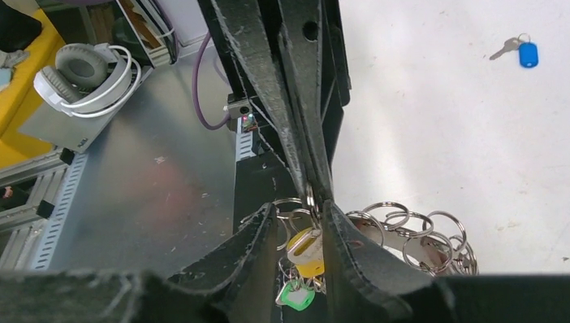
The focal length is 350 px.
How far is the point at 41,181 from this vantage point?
0.733 m

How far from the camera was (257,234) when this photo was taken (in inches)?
4.11

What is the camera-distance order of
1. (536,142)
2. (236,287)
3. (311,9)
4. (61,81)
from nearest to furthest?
(236,287)
(311,9)
(536,142)
(61,81)

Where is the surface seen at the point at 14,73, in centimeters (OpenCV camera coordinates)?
(-180.5, -58.4, 242.4)

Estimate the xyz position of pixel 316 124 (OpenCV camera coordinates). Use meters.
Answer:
(0.015, -0.017, 0.161)

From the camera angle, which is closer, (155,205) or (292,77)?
(292,77)

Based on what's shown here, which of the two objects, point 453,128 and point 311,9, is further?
point 453,128

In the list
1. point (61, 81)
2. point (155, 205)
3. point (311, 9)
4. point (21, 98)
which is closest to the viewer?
point (311, 9)

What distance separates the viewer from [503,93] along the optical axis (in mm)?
451

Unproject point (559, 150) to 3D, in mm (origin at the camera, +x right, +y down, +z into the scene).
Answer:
(314, -13, 381)

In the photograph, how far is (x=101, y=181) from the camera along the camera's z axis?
658 mm

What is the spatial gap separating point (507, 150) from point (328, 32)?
33.3 cm

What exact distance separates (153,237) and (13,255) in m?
0.302

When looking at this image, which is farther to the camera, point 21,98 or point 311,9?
point 21,98

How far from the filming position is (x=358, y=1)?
2.273 ft

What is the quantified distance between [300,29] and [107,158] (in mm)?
639

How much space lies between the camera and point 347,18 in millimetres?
673

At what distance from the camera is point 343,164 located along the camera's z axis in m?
0.480

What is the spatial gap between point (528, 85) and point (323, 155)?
42.4cm

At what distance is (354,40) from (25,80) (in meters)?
2.458

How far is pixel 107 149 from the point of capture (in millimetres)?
710

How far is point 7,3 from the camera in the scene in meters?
2.588

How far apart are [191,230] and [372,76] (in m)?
0.364
